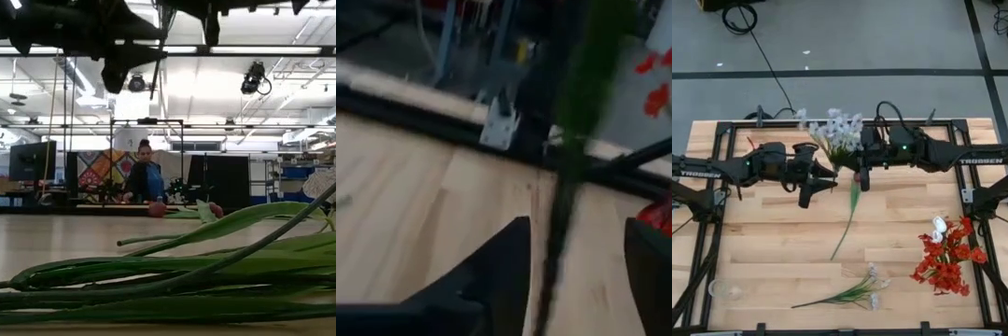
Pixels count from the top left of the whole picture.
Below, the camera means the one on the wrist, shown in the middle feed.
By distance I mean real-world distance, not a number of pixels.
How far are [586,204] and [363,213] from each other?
321 mm

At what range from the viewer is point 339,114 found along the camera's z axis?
600 millimetres

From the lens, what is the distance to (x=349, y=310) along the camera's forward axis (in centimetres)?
3.7

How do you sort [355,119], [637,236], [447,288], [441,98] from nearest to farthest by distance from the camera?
[447,288]
[637,236]
[355,119]
[441,98]

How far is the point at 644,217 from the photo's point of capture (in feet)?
1.699

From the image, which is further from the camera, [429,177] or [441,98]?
[441,98]

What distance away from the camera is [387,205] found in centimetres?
45.7

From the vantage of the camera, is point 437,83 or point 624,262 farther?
point 437,83

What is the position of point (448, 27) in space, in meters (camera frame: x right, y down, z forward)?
(-0.422, -1.088, 2.848)

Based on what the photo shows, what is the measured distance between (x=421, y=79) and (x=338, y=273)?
266.6 centimetres

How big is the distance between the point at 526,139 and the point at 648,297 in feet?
1.759

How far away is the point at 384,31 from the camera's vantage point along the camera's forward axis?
3532 mm

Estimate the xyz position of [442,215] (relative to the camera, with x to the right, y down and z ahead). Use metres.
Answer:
(-0.076, 0.060, 0.465)

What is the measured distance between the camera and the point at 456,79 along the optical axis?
2.991 metres

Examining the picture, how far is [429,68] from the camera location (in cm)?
308.6

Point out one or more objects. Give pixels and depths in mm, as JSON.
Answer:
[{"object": "red vase", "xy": [666, 211], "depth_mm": 493}]

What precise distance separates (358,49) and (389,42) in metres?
0.378

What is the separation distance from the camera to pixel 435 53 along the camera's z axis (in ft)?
10.721
